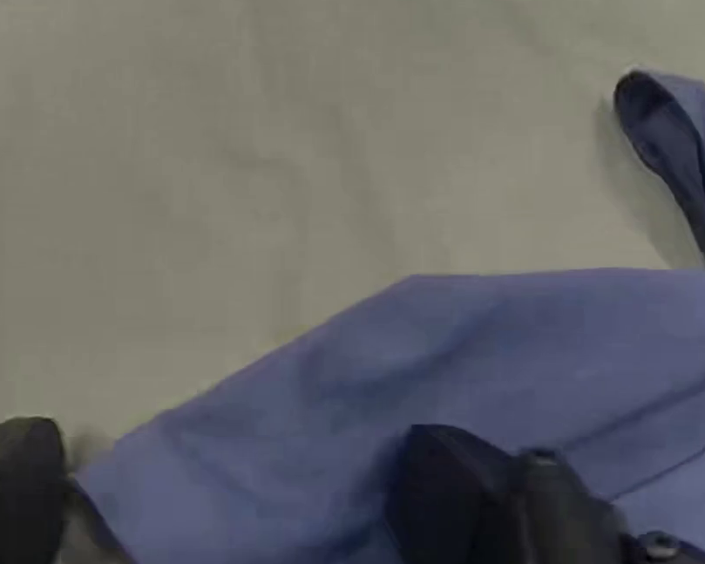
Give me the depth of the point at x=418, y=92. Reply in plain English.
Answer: The point at x=418, y=92 sits about 171 millimetres away.
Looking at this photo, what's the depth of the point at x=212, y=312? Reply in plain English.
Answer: It's about 121 millimetres away.
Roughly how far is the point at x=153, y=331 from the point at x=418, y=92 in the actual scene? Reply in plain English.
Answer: approx 122 millimetres
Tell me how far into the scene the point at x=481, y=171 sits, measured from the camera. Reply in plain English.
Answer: Close to 157 millimetres.
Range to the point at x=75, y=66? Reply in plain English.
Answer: About 157 millimetres from the camera.
